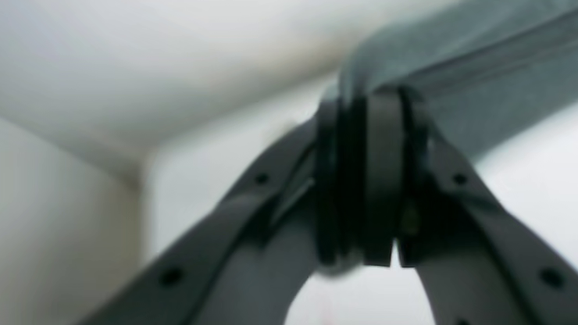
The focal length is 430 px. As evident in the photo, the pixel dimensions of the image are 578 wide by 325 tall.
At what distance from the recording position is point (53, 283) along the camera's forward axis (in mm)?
672

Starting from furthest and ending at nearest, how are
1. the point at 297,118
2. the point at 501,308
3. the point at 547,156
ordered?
1. the point at 297,118
2. the point at 547,156
3. the point at 501,308

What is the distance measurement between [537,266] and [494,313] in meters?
0.010

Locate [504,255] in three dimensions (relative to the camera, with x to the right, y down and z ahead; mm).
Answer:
(34, 15, 63)

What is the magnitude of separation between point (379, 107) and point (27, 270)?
0.678m

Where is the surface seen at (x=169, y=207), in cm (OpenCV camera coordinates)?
(-16.3, 6.2, 64.4)

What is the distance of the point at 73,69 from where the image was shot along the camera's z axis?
25.32 inches

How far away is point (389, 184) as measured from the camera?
3.68 inches

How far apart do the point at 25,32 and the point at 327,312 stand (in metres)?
0.504

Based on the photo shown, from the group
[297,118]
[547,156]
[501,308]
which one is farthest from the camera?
[297,118]

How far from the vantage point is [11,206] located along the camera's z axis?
2.162 feet

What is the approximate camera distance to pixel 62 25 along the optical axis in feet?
1.902

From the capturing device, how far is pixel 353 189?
101mm

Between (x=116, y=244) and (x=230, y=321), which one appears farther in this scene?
(x=116, y=244)

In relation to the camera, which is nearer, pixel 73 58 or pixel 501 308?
pixel 501 308

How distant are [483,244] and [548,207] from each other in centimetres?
42.1

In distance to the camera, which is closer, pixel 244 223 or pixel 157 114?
pixel 244 223

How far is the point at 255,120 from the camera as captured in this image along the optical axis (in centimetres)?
63.9

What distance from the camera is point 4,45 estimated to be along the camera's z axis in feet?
1.974

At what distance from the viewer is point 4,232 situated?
2.086 feet

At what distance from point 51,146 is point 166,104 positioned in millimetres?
198

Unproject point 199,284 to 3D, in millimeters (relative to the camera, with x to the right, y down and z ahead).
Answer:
(-12, 17, 65)

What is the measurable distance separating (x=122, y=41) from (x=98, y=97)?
0.124 meters
